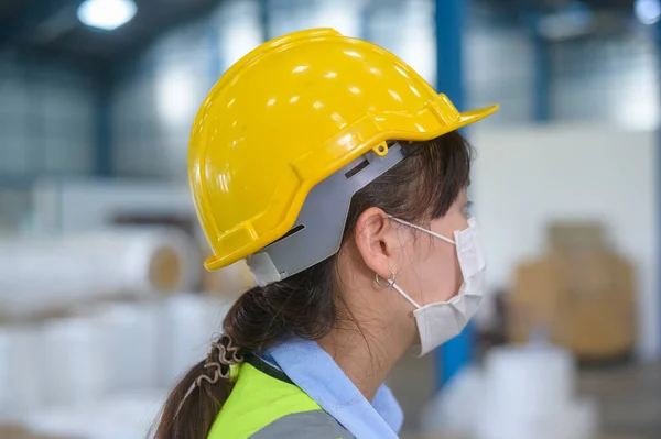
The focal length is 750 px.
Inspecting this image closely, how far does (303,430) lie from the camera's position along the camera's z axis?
910 mm

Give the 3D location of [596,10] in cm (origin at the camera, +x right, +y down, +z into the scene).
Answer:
(457, -360, 1291)

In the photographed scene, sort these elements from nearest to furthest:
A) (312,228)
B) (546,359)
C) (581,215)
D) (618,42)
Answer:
(312,228) < (546,359) < (581,215) < (618,42)

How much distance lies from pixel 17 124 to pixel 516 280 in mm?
12243

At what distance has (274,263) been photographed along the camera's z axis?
110 cm

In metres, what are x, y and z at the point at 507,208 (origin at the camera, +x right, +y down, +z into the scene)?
(2.21, -0.14, 9.38)

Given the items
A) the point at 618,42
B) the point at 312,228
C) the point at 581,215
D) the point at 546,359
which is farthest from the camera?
the point at 618,42

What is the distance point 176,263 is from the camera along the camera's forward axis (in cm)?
484

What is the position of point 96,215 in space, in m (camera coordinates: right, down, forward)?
(-3.42, -0.06, 10.98)

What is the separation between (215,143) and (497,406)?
264 centimetres

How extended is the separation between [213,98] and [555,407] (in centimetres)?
280

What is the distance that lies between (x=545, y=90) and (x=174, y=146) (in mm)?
8294

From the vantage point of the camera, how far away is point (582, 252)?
8.13 m

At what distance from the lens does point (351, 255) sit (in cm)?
110

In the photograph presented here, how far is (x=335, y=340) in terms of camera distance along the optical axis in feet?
3.62

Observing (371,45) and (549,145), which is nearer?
(371,45)

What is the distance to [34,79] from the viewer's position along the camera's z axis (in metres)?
16.5

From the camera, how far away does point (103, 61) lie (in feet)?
58.8

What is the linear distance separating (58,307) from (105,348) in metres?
0.48

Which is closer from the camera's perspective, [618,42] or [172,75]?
[618,42]

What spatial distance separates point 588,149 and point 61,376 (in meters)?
7.03

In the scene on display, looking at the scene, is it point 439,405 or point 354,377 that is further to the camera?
point 439,405

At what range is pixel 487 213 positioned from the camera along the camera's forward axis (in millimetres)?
9508
